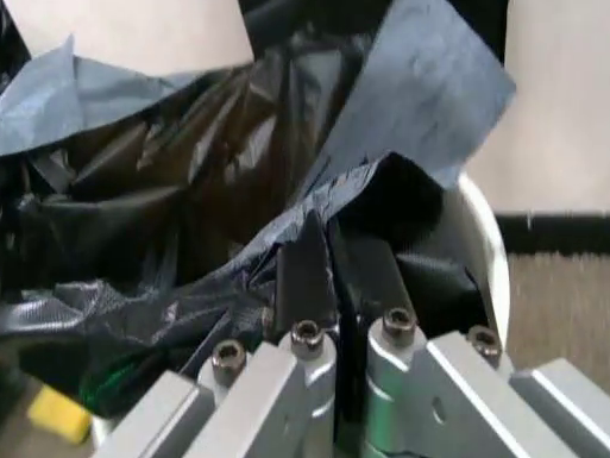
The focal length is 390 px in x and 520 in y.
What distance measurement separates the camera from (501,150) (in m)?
0.500

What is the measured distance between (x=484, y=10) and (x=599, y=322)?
0.311m

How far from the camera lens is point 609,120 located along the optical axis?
441 mm

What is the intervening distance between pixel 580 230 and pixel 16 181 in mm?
600

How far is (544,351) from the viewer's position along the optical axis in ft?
1.549

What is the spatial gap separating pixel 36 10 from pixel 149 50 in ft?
0.696

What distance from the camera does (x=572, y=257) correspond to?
0.531 meters

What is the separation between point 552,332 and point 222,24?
508mm

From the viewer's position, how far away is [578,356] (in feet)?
1.494

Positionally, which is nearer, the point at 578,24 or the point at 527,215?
the point at 578,24

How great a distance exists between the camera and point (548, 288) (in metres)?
0.516

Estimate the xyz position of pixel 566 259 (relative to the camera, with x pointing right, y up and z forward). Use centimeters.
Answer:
(34.4, -3.1, 53.1)

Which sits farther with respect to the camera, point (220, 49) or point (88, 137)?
point (220, 49)

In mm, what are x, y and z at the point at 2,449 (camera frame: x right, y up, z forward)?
(-473, -258, 580)

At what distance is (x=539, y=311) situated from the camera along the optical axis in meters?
0.503

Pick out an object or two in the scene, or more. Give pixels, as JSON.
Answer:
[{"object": "bag", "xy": [206, 176]}]

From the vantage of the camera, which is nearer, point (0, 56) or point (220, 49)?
point (220, 49)

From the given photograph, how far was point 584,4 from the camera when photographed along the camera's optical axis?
1.299 ft
